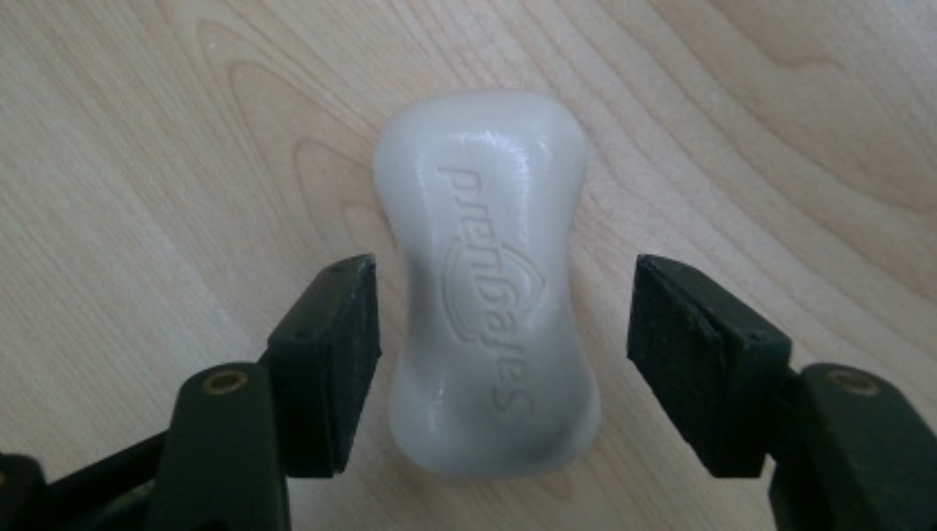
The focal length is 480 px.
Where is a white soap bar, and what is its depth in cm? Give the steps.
Location: (480, 155)
Edge pixels: (475, 91), (496, 476)
Span in the image = sqrt((496 - 475)^2 + (476 - 91)^2) = 386 px
Physical span: about 8.7 cm
Depth = focal length * physical span / span in the image = 480 * 8.7 / 386 = 10.8 cm
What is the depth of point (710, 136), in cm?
13.1
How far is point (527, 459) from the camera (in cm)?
10.7
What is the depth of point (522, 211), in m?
0.104
